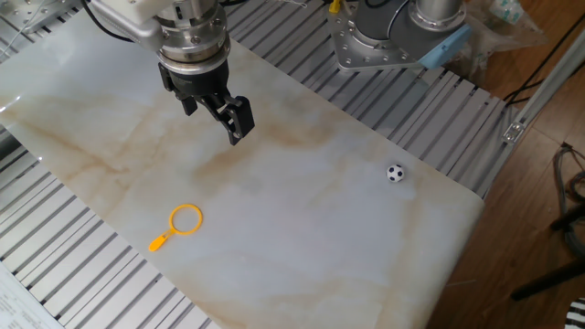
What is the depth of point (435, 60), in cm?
87.1
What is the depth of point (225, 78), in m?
0.537
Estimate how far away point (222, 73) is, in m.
0.525
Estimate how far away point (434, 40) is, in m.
0.851
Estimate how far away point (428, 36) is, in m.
0.845
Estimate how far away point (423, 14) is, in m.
0.820
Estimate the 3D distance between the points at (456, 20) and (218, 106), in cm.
53.0
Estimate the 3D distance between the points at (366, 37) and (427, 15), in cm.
20.2
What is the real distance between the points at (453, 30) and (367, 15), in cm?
20.3
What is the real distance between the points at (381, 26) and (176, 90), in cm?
52.2
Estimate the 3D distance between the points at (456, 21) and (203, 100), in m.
0.547
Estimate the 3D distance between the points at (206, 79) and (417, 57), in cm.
55.7
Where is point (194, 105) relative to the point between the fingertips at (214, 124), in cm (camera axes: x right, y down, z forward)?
-3.2, -3.0, 0.7
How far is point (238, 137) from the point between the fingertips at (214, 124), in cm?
6.1
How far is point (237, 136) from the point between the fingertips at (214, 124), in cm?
6.2
